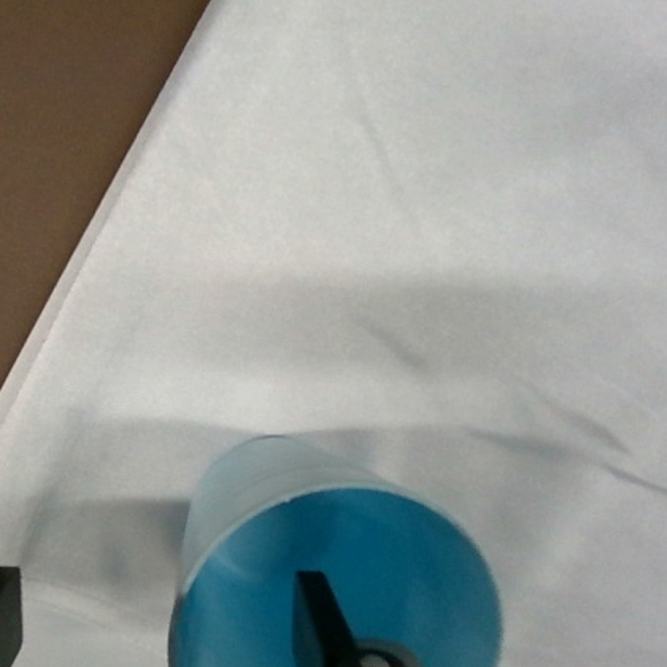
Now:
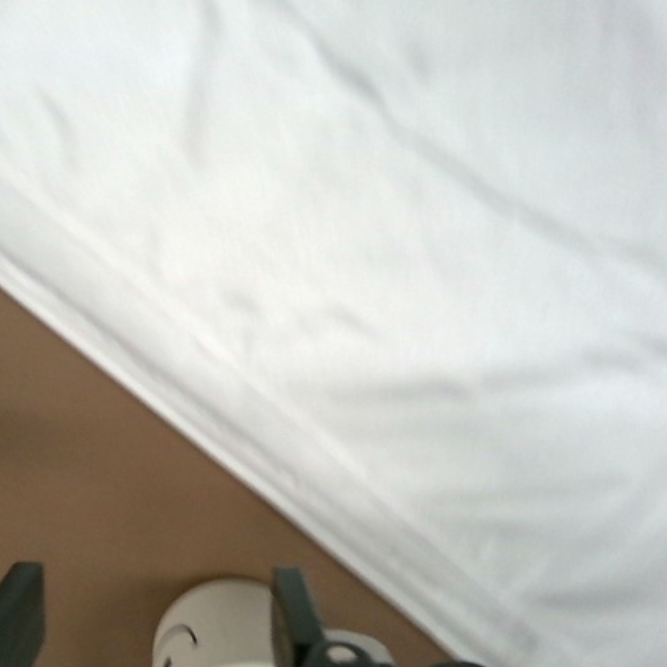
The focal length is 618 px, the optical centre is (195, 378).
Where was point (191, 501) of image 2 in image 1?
out of view
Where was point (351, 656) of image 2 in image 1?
on the gripper
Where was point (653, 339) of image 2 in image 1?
out of view
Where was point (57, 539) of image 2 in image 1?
out of view
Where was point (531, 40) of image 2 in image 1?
out of view
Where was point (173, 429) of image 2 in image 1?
out of view
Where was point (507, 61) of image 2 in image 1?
out of view
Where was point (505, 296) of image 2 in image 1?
out of view
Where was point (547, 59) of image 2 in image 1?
out of view
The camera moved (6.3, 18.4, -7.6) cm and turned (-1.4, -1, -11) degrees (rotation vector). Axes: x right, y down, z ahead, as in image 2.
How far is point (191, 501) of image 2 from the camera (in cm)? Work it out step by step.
In image 1: out of view, so can't triangulate
Depth by eye: about 33.2 cm
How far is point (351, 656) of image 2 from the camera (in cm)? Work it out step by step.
In image 1: it moves with the camera, so can't triangulate
Depth by eye: about 11.3 cm
